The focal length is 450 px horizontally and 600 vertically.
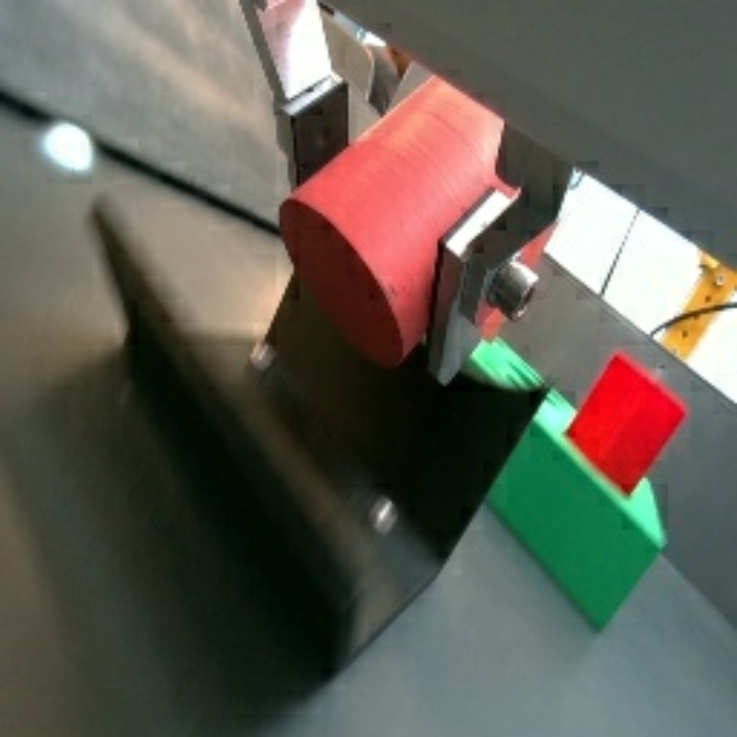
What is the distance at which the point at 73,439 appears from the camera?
0.123 metres

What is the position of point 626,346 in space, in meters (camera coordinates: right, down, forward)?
(0.319, -0.019, 0.534)

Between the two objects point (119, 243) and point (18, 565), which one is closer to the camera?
point (18, 565)

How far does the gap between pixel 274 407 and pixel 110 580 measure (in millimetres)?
91

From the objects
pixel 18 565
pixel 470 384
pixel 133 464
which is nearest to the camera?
pixel 18 565

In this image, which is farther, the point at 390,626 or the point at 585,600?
the point at 585,600

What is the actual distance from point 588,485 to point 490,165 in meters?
0.182

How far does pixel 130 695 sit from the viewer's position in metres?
0.088

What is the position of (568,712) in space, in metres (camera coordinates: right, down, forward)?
(0.082, 0.101, 0.174)

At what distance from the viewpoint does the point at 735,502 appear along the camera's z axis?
46.5cm

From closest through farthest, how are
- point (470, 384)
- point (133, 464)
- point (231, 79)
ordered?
1. point (133, 464)
2. point (470, 384)
3. point (231, 79)

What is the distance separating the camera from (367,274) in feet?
0.355

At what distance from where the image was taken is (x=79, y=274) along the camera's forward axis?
18.1cm

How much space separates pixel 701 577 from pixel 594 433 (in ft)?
1.066

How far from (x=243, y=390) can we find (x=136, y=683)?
0.325ft

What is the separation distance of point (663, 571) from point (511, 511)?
28.2 centimetres

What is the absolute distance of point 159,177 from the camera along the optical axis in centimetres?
33.7

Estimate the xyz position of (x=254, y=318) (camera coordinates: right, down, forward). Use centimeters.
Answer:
(-6.1, -2.2, 26.1)

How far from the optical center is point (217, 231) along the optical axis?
0.333 metres

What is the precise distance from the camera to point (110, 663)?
9.0cm

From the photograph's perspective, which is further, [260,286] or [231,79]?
[231,79]

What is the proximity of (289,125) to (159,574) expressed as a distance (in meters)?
0.099

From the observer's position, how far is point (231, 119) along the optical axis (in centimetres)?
39.9
